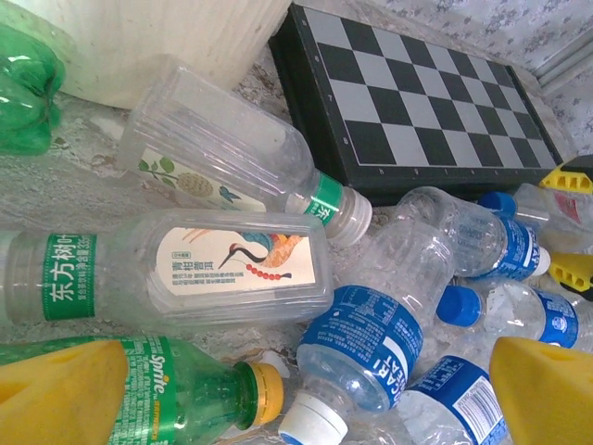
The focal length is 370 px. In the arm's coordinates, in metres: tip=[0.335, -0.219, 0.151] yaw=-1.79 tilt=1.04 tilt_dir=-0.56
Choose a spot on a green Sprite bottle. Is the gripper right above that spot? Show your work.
Green Sprite bottle: at (176, 394)
Spot straight below the gripper: (210, 384)
Offset right in the image ≈ -0.016 m
Offset up in the image ≈ -0.006 m
Image right, in the arm's axes = (cos(yaw), sin(yaw)) = (cos(-1.79), sin(-1.79)) = (-0.217, -0.976)
Image up, in the arm's axes = (-sin(yaw), cos(yaw)) = (0.976, -0.217)
Move = offset right × image right + offset up × image up = -0.016 × (-0.217, -0.976) + (-0.006) × (0.976, -0.217) = (-0.002, 0.017) m
New position = tip + move = (0.335, -0.219) + (-0.002, 0.017) = (0.333, -0.202) m
Length of the move = √((-0.002)² + 0.017²) = 0.017 m
Lined up (within 0.02 m)? 0.017 < 0.02, so yes
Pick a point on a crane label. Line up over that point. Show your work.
Crane label: at (185, 273)
Spot straight below the gripper: (210, 384)
Offset right in the image ≈ -0.021 m
Offset up in the image ≈ 0.043 m
Image right, in the arm's axes = (cos(yaw), sin(yaw)) = (cos(-1.79), sin(-1.79)) = (-0.217, -0.976)
Image up, in the arm's axes = (-sin(yaw), cos(yaw)) = (0.976, -0.217)
Move = offset right × image right + offset up × image up = -0.021 × (-0.217, -0.976) + 0.043 × (0.976, -0.217) = (0.047, 0.011) m
New position = tip + move = (0.335, -0.219) + (0.047, 0.011) = (0.382, -0.208) m
Length of the move = √(0.047² + 0.011²) = 0.048 m
Lined up to begin with (within 0.02 m)? 0.048 ≥ 0.02, so no
